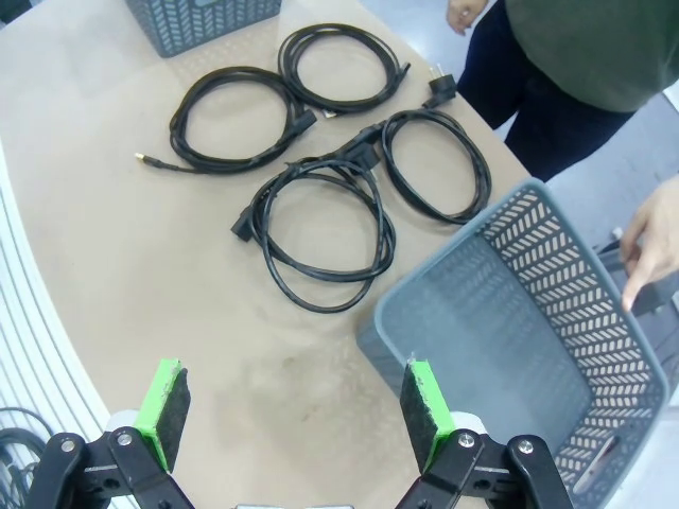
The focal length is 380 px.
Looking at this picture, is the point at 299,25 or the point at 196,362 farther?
the point at 299,25

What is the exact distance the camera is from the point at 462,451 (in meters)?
0.079

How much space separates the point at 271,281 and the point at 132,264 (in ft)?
0.506

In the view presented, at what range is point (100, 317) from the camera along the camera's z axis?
1.161 feet

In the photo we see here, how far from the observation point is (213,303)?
37.9 centimetres

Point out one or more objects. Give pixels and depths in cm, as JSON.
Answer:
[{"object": "person", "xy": [653, 249], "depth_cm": 30.0}]

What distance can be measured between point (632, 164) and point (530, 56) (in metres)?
1.776

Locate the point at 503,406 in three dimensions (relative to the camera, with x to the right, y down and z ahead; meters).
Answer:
(0.185, 0.162, 0.393)

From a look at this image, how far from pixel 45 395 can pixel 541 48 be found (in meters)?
0.885

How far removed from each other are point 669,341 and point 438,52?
1.882 meters

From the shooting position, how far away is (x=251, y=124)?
44.2 cm

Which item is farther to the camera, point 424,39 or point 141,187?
point 424,39

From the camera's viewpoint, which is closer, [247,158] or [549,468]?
[549,468]

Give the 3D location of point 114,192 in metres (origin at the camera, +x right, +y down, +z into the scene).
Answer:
(-0.262, -0.083, 0.392)

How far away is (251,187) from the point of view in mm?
420

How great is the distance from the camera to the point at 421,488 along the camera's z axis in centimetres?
6.9

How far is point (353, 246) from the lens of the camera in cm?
42.0

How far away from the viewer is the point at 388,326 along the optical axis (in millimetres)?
397
